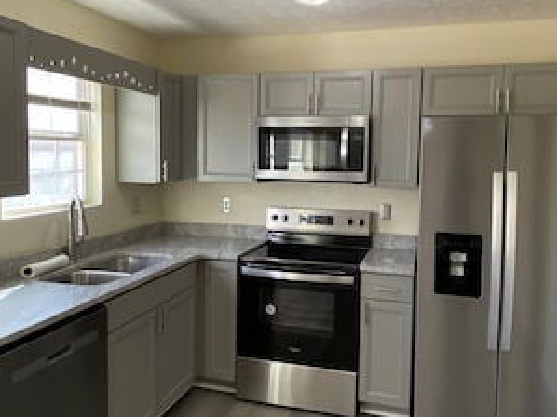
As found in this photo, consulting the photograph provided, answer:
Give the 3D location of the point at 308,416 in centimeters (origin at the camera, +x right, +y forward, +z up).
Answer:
(19, 307, -130)

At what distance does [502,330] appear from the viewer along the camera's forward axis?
2488mm

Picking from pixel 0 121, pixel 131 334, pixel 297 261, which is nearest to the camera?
pixel 0 121

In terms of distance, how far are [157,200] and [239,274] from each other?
1150 millimetres

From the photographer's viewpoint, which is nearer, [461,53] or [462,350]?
[462,350]

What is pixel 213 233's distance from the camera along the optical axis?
12.8ft

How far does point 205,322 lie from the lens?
328 centimetres

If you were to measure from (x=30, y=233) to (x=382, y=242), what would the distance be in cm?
226

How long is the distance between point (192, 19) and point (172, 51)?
0.68 metres

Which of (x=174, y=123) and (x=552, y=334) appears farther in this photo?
(x=174, y=123)

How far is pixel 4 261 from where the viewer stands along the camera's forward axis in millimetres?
2511

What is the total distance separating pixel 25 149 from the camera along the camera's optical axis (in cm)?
224

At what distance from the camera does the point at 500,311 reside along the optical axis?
97.7 inches

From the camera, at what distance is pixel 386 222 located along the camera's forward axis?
347 cm

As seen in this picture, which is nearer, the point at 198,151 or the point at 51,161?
the point at 51,161

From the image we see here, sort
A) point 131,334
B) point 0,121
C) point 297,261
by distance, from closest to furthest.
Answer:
point 0,121 < point 131,334 < point 297,261

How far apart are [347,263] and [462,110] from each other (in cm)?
123

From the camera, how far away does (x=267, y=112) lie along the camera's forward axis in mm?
3379

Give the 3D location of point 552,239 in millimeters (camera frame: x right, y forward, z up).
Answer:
(1376, 2380, -151)

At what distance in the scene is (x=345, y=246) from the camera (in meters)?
3.45

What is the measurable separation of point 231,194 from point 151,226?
667 millimetres

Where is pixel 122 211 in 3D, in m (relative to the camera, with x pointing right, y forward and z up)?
(-1.11, 3.47, -0.01)

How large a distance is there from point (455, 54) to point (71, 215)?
2.73 metres
